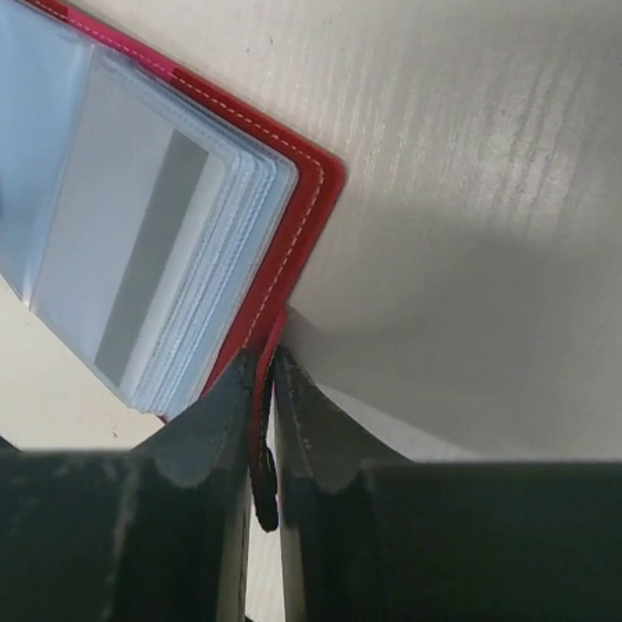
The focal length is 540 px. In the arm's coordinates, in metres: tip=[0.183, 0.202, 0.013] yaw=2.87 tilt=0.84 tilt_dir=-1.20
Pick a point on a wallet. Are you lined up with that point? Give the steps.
Wallet: at (162, 212)
Spot straight below the gripper: (265, 360)
Gap right in the image ≈ -0.031 m
Gap up in the image ≈ 0.040 m
Image right, in the arm's axes = (cos(yaw), sin(yaw)) = (cos(2.87), sin(2.87)) = (-0.963, 0.268)
Image up, in the arm's axes = (-sin(yaw), cos(yaw)) = (-0.268, -0.963)
Move = gap right × image right + gap up × image up = -0.031 × (-0.963, 0.268) + 0.040 × (-0.268, -0.963) = (0.019, -0.047) m
Target = tip + move = (0.183, 0.202) + (0.019, -0.047) = (0.202, 0.155) m
Distance to move = √(0.019² + (-0.047)²) = 0.051 m
Lined up (within 0.02 m)? 0.051 ≥ 0.02, so no
